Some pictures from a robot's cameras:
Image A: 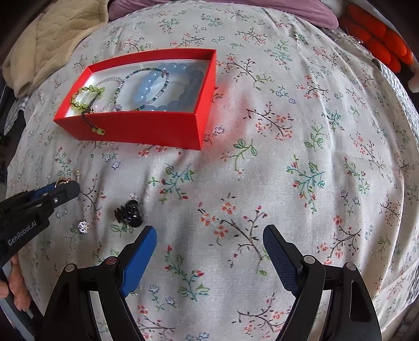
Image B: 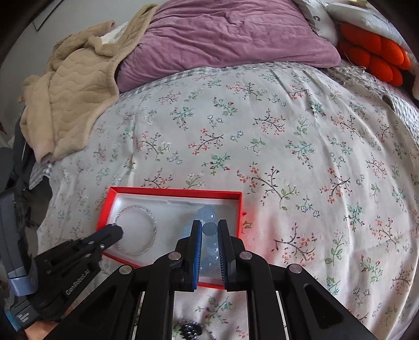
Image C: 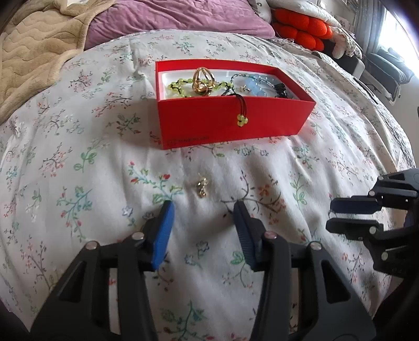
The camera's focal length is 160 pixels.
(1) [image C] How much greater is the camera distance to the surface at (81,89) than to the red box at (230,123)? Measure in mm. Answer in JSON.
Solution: {"value_mm": 71}
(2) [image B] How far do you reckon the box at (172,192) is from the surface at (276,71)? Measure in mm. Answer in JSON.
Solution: {"value_mm": 368}
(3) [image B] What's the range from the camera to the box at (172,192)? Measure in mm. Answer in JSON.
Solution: {"value_mm": 177}
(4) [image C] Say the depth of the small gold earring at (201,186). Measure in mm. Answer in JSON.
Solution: {"value_mm": 135}
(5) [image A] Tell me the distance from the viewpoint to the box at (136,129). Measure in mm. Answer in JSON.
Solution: {"value_mm": 125}
